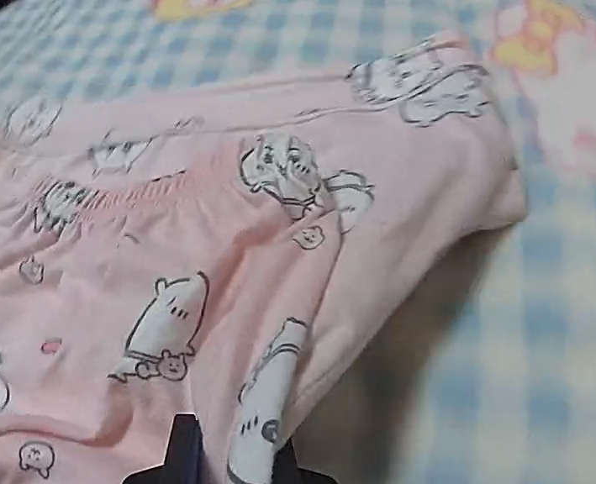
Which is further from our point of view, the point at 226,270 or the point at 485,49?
the point at 485,49

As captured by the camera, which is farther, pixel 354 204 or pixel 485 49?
pixel 485 49

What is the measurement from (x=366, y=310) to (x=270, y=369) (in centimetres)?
2.9

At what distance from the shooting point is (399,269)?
0.139 meters

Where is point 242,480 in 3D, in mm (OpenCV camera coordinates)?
(-11, 52, 105)

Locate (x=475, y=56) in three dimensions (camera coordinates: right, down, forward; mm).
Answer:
(92, -95, 241)

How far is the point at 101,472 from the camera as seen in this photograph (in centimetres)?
12.4

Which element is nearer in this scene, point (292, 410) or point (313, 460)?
point (292, 410)

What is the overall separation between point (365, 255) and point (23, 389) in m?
0.118

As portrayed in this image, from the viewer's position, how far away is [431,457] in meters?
0.145

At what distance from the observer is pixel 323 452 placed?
0.507 ft

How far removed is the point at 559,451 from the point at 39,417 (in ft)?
0.522

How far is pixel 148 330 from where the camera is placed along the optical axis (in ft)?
0.474

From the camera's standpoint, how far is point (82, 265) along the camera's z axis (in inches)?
6.95

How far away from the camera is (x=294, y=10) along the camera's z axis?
297mm

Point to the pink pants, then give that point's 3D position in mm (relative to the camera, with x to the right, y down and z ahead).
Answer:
[160, 256], at (-44, 4, 162)

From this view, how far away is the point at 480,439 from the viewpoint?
0.142 m

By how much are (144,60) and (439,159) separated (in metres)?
0.215
